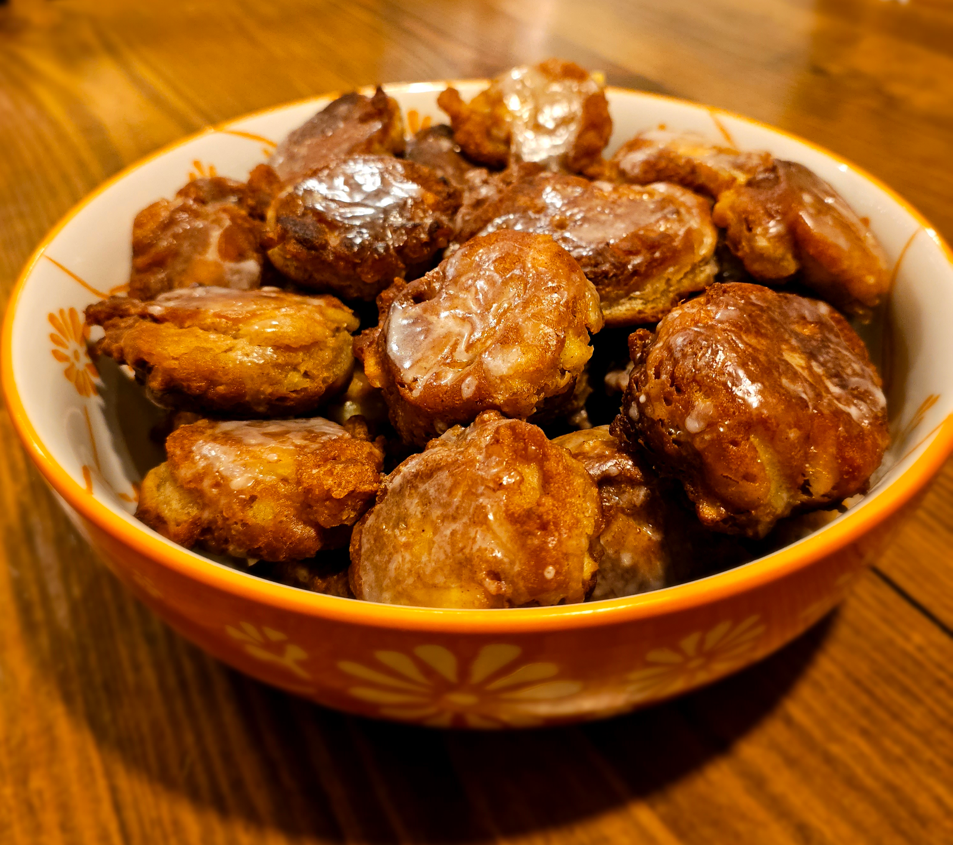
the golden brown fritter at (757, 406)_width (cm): 5.2
